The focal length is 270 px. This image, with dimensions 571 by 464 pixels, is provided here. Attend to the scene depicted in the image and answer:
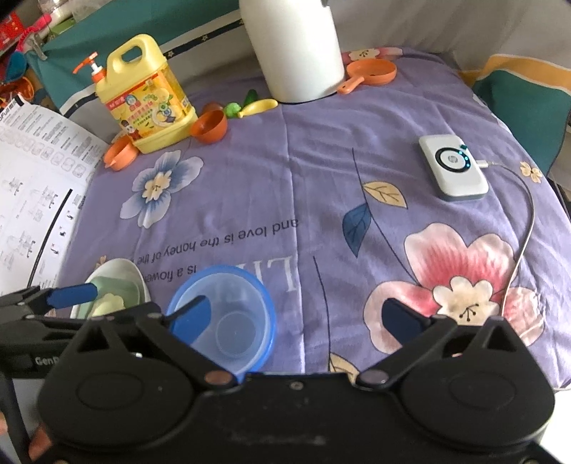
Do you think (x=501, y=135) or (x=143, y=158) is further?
(x=143, y=158)

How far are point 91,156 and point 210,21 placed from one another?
0.494 m

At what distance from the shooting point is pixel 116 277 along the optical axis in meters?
0.305

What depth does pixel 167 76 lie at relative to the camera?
360mm

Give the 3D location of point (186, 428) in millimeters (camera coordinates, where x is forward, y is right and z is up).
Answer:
(38, -21, -37)

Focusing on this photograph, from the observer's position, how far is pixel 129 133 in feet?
1.395

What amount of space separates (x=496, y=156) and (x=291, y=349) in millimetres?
340

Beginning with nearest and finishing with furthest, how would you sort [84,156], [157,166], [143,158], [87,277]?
[87,277] < [157,166] < [143,158] < [84,156]

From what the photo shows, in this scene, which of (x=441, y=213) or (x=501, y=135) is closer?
(x=441, y=213)

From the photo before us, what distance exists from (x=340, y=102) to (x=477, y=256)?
1.007 feet

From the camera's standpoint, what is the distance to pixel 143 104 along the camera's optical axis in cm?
37.4

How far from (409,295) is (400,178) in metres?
0.135

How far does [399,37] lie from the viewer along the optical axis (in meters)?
0.407

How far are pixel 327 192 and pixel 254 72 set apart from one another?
0.394 meters

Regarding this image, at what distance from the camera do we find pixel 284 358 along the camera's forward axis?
21.5 centimetres

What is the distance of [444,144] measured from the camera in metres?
0.271

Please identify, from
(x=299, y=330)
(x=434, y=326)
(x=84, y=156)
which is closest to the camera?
(x=434, y=326)

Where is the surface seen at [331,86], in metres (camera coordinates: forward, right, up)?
(0.400, 0.061, 0.255)

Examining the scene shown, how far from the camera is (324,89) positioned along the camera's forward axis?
398 millimetres

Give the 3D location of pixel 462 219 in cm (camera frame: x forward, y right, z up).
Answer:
(23.2, 17.0, 1.7)

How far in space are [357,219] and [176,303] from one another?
0.640 ft

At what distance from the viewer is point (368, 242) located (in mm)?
250

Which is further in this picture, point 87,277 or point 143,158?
point 143,158
